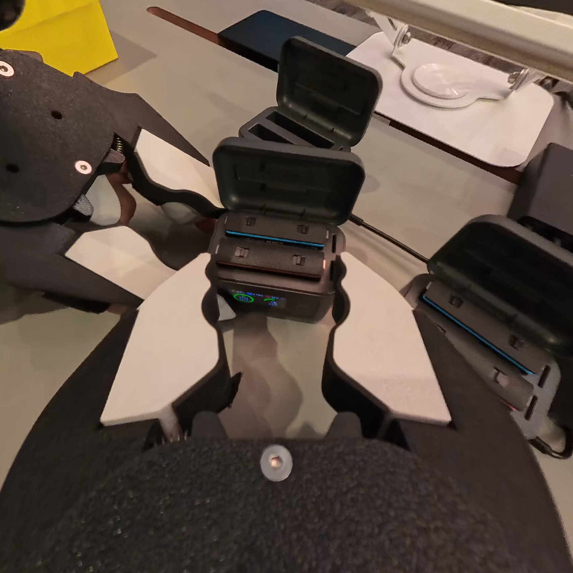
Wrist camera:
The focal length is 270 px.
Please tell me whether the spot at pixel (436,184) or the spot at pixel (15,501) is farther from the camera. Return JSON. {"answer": "spot at pixel (436,184)"}
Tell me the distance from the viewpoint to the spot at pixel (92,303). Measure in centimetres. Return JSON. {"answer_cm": 17.0}
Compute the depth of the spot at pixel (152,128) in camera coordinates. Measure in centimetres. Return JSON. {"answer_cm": 13.8}
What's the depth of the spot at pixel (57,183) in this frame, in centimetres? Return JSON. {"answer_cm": 10.6}
